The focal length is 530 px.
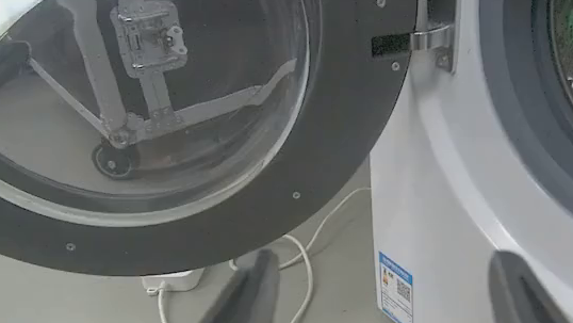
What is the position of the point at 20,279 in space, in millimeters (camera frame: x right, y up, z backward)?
(-478, -217, -995)

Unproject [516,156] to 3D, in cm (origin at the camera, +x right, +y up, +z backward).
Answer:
(20.5, 0.7, -44.8)

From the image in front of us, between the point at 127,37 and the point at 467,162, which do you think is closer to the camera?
the point at 127,37

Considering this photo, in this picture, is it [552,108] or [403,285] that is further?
[403,285]

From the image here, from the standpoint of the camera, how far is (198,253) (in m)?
0.51

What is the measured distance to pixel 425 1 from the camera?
17.88 inches

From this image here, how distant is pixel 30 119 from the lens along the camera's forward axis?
0.43m

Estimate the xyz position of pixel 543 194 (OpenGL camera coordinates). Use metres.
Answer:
(0.225, -0.027, -0.430)

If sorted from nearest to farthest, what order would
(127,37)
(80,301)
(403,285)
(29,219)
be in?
(127,37)
(29,219)
(403,285)
(80,301)

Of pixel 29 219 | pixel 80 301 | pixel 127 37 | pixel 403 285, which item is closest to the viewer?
pixel 127 37

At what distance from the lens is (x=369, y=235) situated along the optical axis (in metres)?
0.96

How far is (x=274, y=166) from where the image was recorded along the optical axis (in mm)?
480

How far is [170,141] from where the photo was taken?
445 millimetres

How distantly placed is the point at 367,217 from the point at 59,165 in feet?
2.20

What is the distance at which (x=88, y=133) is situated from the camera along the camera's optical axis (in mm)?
437

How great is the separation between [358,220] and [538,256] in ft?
1.87

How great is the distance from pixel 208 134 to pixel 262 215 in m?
0.10

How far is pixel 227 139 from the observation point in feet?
1.47

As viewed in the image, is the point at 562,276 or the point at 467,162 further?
the point at 467,162

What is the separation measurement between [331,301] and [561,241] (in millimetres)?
454

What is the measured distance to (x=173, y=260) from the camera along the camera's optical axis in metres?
0.51

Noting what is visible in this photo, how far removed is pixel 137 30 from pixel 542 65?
320 mm

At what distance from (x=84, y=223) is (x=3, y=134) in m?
0.09
